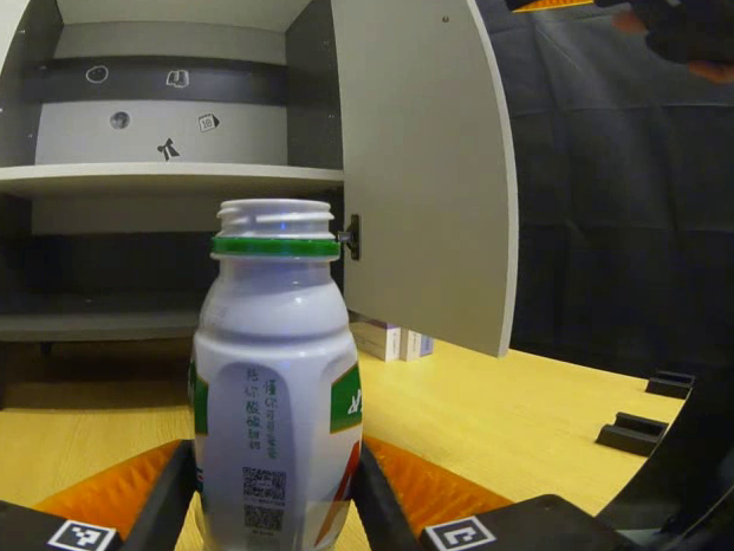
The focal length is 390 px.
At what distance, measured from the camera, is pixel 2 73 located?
0.784 ft

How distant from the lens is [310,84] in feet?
1.947

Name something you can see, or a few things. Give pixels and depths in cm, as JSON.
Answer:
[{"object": "cabinet", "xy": [176, 153], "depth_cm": 61.2}, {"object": "bottle", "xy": [273, 402], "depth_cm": 9.3}]

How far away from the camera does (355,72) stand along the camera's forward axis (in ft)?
1.444

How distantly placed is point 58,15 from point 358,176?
2.294 feet

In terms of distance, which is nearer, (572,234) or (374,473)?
(374,473)

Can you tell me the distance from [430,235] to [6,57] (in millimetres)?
585

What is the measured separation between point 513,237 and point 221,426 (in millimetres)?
270

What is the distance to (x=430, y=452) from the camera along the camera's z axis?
357mm

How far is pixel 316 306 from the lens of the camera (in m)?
0.102

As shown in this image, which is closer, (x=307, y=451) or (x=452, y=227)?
(x=307, y=451)

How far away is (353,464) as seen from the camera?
0.116 m

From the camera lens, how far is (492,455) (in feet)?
1.142

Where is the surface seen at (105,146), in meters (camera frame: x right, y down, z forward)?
(-0.464, -0.276, 0.533)

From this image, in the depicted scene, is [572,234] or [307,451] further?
[572,234]

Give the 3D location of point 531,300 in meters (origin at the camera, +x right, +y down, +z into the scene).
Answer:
(0.560, 0.097, 1.190)

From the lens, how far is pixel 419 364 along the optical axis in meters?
0.621

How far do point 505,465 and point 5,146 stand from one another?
2.522 ft
